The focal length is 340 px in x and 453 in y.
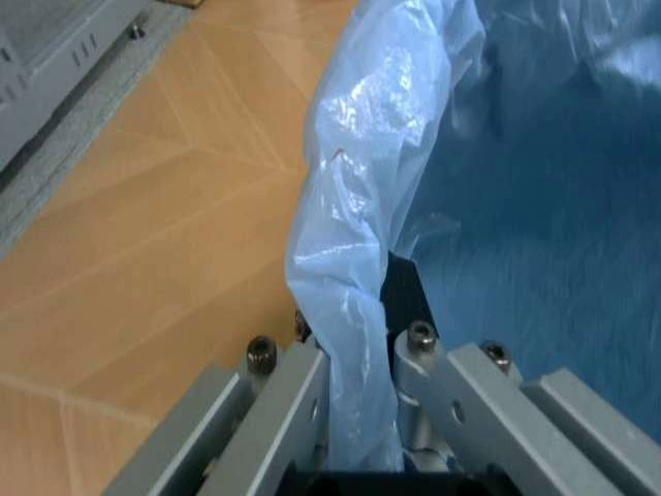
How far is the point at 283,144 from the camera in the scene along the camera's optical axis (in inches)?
27.97

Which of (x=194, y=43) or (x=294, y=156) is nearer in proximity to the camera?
(x=294, y=156)

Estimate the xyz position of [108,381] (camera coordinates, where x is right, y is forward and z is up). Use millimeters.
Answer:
(-296, 448, -134)

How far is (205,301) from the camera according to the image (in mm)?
518

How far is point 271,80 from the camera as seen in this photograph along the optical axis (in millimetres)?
826

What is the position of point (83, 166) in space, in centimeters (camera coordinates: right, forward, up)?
(-47.3, 63.9, 12.1)

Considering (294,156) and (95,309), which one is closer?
(95,309)

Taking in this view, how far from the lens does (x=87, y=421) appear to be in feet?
1.39

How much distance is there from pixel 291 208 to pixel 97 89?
1.671 ft

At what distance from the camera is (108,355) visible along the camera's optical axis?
0.47 m

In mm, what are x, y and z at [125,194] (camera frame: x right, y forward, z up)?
(-374, 614, 77)

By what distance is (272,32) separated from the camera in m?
0.94

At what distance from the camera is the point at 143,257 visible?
0.55 m

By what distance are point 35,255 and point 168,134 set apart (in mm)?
286

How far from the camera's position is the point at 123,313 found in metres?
0.50

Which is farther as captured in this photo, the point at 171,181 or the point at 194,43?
the point at 194,43

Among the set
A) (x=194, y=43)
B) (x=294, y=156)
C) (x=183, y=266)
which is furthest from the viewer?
(x=194, y=43)

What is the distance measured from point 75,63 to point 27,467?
0.57 metres

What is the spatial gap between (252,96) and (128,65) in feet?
1.03

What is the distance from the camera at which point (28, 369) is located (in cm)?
44.9

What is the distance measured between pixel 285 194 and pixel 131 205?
27.8 cm

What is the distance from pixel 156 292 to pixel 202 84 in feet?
1.47

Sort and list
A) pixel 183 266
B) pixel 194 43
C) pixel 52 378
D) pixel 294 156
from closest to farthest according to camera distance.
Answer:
1. pixel 52 378
2. pixel 183 266
3. pixel 294 156
4. pixel 194 43
